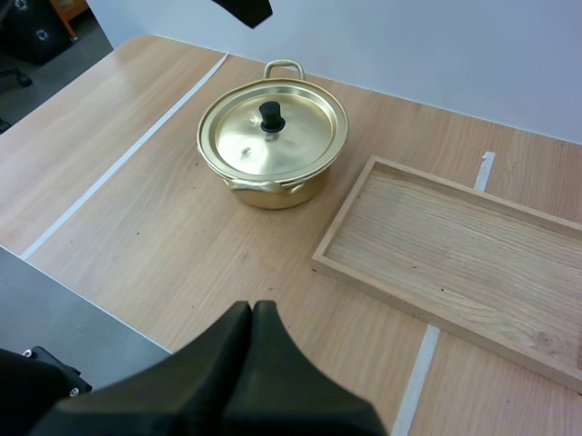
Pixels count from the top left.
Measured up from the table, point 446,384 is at 0.0cm.
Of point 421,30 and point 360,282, point 421,30 is higher.
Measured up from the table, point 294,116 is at 7.5cm.
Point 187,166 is 0.0cm above the table.
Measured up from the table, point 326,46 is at 5.3cm.
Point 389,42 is 7.9cm above the table.
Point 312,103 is 6.8cm above the table.
